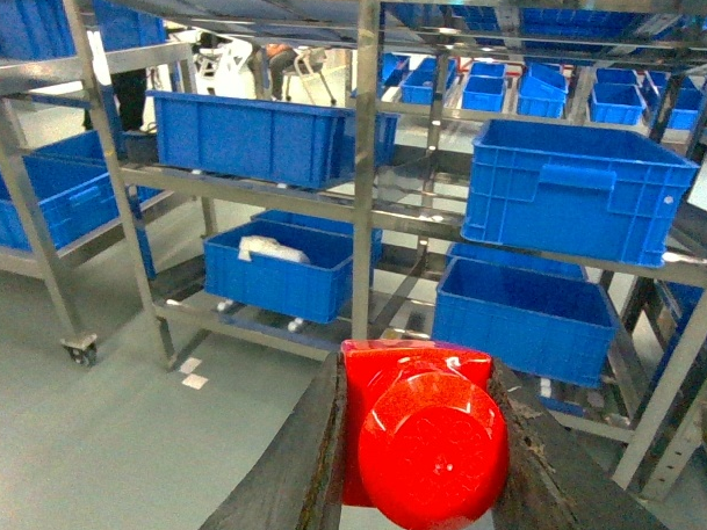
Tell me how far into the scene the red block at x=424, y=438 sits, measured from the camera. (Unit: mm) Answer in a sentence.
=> From the viewpoint of this photo, the red block at x=424, y=438 is 75 mm away.
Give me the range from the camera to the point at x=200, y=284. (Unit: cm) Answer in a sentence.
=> Along the camera's viewing axis, the point at x=200, y=284 is 155.5 cm out.
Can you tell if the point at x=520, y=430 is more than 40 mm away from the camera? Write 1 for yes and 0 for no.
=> 1
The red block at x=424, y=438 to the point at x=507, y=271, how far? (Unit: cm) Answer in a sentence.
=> The real-world distance between the red block at x=424, y=438 and the point at x=507, y=271 is approximately 138.0 cm.
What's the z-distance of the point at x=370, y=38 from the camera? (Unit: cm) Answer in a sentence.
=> The distance from the camera to the point at x=370, y=38 is 80.4 cm.
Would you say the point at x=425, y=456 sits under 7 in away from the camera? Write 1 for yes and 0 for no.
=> 1
